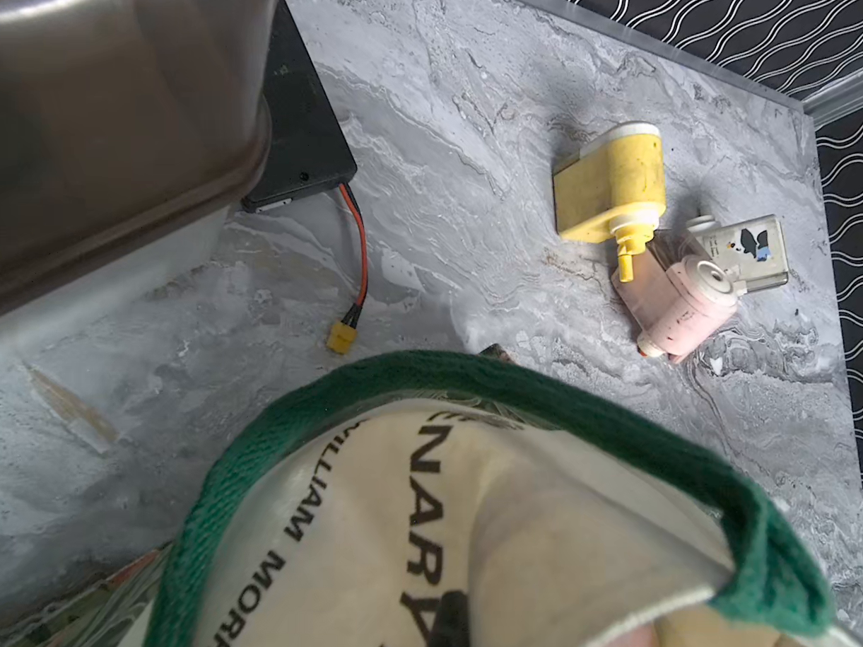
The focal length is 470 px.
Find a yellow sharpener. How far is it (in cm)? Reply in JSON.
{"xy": [608, 182], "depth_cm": 35.6}
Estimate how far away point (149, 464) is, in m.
0.24
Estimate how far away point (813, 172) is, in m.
0.68
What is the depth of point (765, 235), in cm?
42.5
